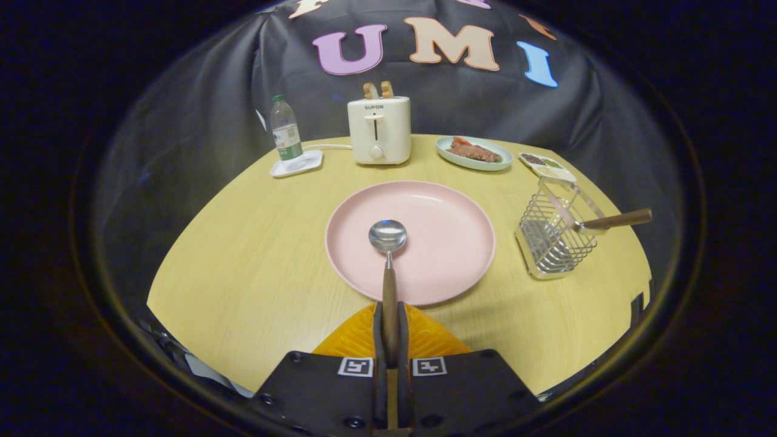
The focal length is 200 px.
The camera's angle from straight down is 47 deg.
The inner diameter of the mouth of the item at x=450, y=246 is 7.9 inches.
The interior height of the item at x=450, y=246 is 0.9 inches.
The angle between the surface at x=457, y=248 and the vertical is 87 deg.
